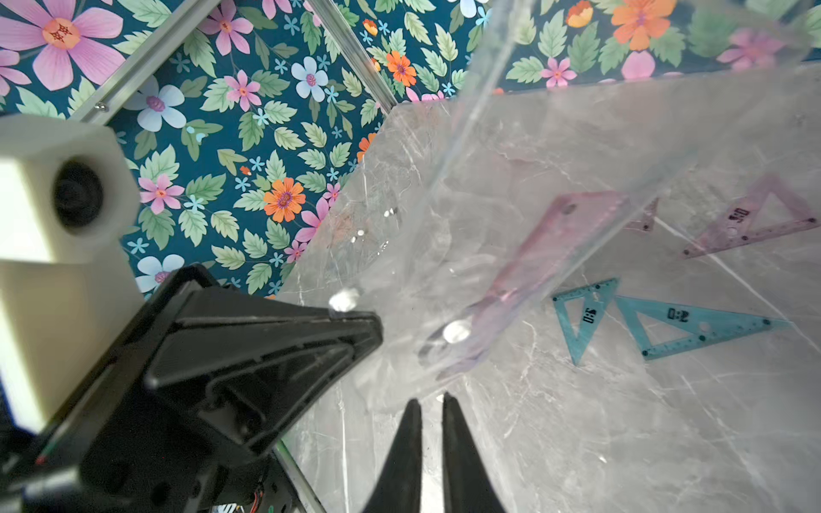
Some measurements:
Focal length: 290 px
Poking the pink ruler near (728, 232) so it moves toward the image's vertical centre line: right or left side?
(A) left
(B) right
B
Would pulling the pink ruler near (728, 232) to the left bring it closer to the centre of the photo?
(A) no
(B) yes
B
